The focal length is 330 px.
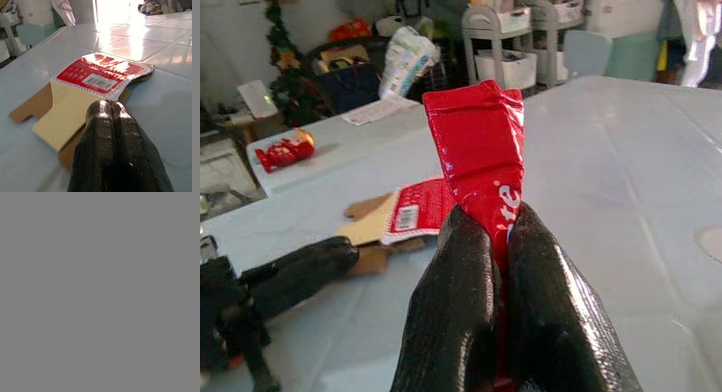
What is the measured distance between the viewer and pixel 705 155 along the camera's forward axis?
35.5cm

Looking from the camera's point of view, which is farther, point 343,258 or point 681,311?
point 343,258

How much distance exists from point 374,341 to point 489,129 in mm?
171

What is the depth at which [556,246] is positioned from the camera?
7.0cm

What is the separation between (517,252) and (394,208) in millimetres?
259

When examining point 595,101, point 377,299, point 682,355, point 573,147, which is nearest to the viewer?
point 682,355

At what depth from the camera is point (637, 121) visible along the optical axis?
0.46 metres

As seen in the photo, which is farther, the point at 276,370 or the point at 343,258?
the point at 343,258

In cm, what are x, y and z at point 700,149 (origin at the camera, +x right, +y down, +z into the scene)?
(26.7, -4.7, 36.7)

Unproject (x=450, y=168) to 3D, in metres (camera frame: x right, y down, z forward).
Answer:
(-0.003, -0.007, 0.096)

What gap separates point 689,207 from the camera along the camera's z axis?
0.28 meters

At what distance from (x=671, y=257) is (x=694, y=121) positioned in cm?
28.5

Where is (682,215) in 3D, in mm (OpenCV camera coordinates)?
(186, 20, 276)

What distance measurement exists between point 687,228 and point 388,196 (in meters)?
0.28

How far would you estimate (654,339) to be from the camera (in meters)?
0.19

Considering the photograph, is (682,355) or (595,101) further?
(595,101)

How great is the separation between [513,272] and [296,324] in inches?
8.49

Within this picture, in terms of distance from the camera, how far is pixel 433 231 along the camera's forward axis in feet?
0.90

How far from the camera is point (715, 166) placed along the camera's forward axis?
0.33 m

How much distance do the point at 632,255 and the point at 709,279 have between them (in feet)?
0.15

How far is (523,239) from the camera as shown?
0.07 m

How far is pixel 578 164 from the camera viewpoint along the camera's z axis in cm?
37.1

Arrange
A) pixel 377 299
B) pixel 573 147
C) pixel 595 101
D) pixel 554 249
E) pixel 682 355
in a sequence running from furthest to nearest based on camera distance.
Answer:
pixel 595 101 → pixel 573 147 → pixel 377 299 → pixel 682 355 → pixel 554 249
